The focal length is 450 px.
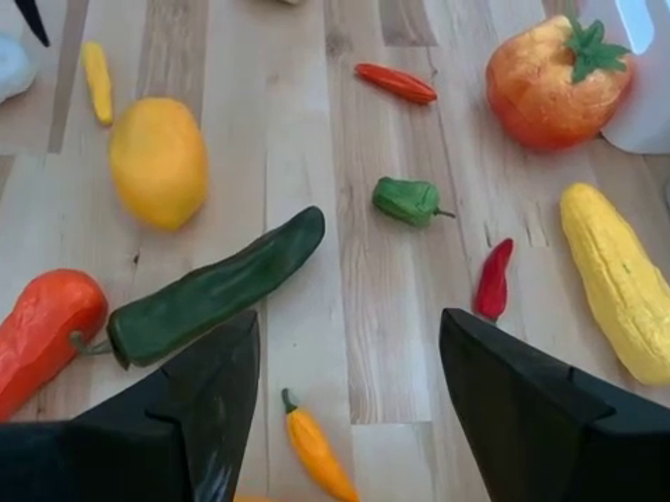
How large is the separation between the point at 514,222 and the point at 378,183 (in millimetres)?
90

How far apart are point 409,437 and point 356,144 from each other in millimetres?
183

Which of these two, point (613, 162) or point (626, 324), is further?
point (613, 162)

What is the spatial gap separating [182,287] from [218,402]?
0.167 m

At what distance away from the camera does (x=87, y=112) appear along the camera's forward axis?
11.65 inches

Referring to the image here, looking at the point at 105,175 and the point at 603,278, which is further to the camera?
the point at 105,175

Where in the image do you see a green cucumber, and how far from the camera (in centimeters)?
[217, 289], 22.9 centimeters

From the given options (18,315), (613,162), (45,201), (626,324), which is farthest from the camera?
(613,162)

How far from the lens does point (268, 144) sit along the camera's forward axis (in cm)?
29.9

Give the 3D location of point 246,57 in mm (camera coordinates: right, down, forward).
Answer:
(-64, -140, 324)

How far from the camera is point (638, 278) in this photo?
0.812ft

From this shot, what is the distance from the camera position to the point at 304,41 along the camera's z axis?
1.099 feet

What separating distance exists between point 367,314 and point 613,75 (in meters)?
0.193

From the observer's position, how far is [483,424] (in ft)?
0.285

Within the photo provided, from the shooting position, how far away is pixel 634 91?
0.937 feet

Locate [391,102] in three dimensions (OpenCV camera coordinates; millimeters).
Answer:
(39, -104, 320)

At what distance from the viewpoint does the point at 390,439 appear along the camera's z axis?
0.238m

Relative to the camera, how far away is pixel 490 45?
13.67 inches
